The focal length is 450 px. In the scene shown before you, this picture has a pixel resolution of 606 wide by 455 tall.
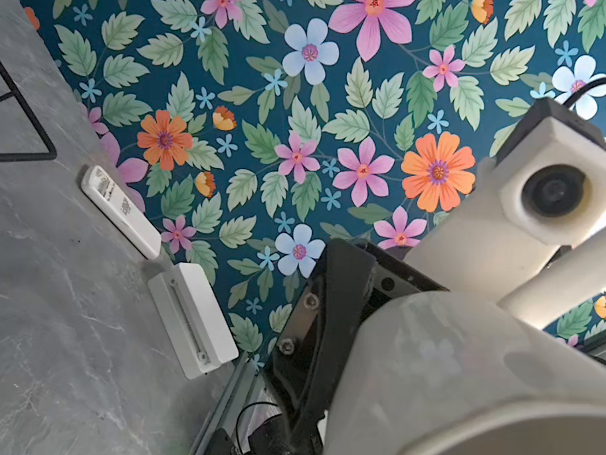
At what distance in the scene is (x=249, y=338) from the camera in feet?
2.624

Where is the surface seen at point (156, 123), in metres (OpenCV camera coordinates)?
(-0.235, -0.153, 0.756)

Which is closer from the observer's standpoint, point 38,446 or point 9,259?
point 38,446

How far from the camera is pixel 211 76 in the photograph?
738 millimetres

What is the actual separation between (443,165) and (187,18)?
1.491 ft

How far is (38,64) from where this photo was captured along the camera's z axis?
648 mm

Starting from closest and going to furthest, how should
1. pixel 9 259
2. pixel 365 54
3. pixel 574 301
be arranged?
pixel 574 301 → pixel 9 259 → pixel 365 54

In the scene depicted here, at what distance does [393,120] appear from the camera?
0.724 meters

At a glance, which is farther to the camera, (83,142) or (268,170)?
(268,170)

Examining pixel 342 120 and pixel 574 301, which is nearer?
pixel 574 301

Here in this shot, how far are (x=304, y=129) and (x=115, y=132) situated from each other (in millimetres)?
308

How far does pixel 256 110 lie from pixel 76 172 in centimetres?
27.9

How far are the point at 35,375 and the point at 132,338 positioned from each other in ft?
0.483

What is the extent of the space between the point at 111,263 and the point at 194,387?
18.6 cm

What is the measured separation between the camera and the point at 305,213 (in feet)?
2.488

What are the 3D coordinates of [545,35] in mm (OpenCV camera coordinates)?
(373, -272, 687)

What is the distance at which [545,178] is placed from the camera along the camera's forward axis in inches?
6.51

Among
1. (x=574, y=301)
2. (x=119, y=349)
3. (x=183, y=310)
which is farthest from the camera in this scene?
(x=183, y=310)

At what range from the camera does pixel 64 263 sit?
486mm

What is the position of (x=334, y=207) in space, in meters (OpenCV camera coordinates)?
(0.054, -0.028, 0.753)

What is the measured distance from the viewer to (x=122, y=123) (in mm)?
760

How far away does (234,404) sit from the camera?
663 mm

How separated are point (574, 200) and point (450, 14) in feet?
2.032
